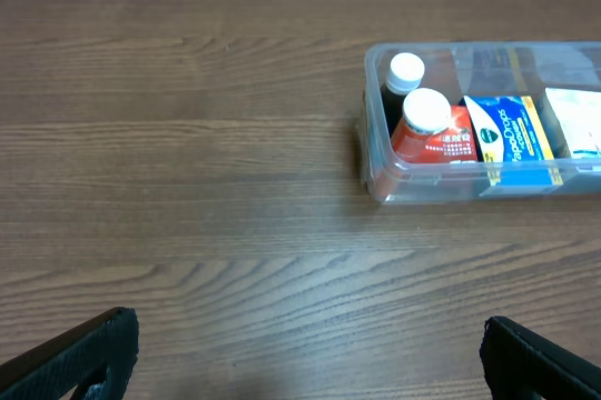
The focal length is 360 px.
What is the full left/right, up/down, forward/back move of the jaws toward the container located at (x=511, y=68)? 0.209m right; 0.033m up; 0.323m forward.
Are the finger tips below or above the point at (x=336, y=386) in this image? Above.
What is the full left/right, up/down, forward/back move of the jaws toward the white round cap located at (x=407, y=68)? 0.083m right; 0.039m up; 0.248m forward.
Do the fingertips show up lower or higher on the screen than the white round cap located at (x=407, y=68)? Lower.
